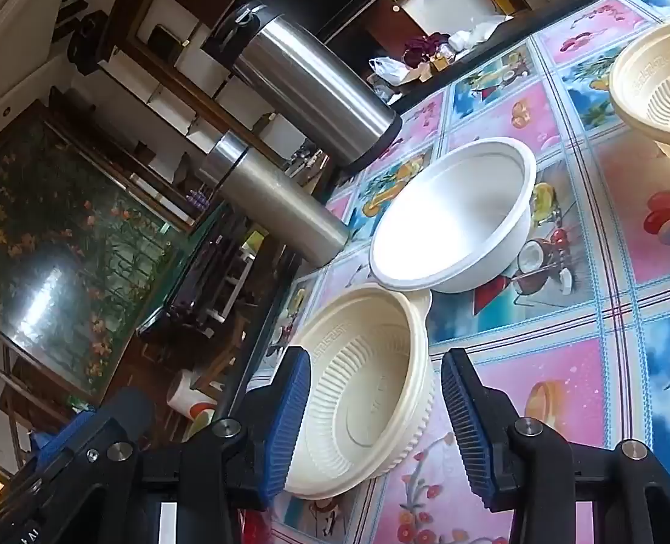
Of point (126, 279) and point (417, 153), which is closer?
point (417, 153)

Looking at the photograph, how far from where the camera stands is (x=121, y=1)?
1965 millimetres

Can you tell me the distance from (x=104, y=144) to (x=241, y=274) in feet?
7.302

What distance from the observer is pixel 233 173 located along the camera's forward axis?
372mm

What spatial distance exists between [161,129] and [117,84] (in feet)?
2.078

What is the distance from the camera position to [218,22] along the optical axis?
201.1 centimetres

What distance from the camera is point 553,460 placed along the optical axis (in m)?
0.060

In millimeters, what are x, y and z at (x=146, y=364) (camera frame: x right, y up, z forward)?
(-1470, -715, 2581)

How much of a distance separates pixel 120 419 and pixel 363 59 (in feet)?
8.136

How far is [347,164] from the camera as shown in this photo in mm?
541

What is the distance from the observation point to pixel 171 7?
2072 mm

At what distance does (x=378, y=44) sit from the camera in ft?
6.635

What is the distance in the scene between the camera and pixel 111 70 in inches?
96.03

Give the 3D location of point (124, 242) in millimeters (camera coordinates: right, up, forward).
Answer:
(-1821, 233, 2858)

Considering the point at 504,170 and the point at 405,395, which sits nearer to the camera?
the point at 405,395

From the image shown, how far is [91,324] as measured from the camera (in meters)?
2.465

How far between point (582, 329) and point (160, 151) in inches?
150.02

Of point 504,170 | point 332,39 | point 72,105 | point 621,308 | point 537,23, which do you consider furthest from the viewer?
point 72,105

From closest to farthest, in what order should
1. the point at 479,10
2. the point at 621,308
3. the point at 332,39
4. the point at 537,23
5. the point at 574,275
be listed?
the point at 621,308, the point at 574,275, the point at 537,23, the point at 479,10, the point at 332,39

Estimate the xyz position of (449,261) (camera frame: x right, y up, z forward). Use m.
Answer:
(0.081, 0.007, 0.256)

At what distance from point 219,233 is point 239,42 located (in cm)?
143.8

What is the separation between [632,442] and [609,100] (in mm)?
270

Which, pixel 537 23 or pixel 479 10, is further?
pixel 479 10
